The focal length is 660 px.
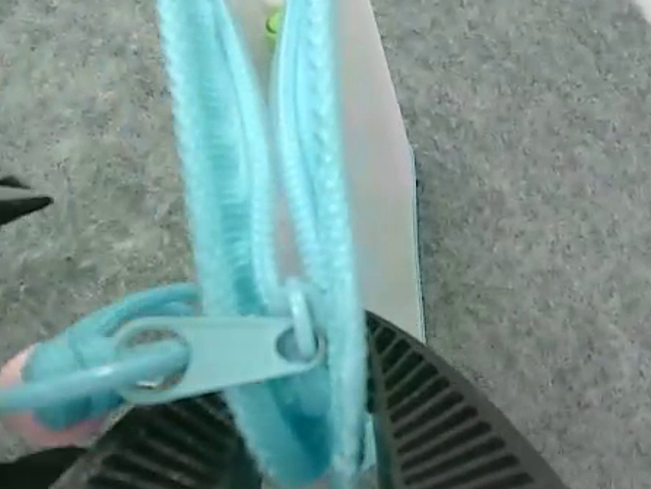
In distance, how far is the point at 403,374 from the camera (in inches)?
4.41

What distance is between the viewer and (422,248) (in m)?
0.301

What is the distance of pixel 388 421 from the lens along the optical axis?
0.331 ft

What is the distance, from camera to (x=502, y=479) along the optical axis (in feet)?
0.286

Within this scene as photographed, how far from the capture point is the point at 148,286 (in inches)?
10.55

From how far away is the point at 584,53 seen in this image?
0.358m

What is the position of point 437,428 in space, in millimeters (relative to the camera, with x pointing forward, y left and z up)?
(97, -16, -27)

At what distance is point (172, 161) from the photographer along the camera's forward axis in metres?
0.288

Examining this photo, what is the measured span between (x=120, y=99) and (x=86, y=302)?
93 mm

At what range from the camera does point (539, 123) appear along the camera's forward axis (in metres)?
0.337

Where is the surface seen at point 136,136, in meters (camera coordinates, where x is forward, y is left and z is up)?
(0.288, 0.082, 0.047)

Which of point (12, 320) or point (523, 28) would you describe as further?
point (523, 28)

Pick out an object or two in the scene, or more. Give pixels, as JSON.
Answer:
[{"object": "clear plastic pouch", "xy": [372, 164]}, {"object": "zip bands", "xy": [203, 89]}]

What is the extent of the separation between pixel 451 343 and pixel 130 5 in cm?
21.5

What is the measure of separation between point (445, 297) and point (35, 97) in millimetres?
197

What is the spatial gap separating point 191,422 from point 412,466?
1.30 inches
